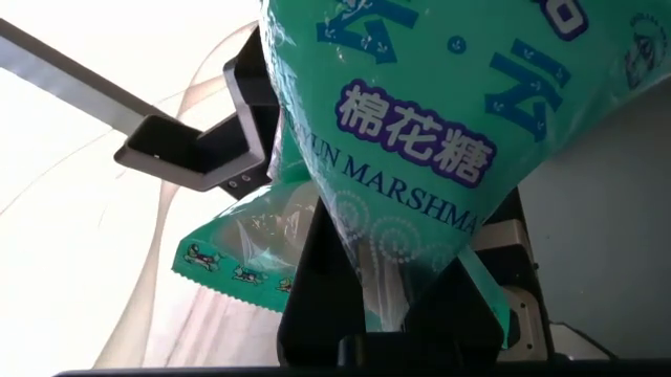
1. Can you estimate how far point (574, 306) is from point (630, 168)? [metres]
The distance is about 0.56m.
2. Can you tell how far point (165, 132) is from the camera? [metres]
0.34m or so.
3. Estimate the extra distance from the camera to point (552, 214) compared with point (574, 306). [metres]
Around 0.25m deeper.
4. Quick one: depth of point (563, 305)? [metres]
It's about 1.24m away.
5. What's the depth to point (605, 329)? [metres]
Close to 1.10m.
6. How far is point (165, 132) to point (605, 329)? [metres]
Somewhere around 1.40m.
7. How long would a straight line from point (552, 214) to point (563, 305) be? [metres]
Best guess: 0.40m.
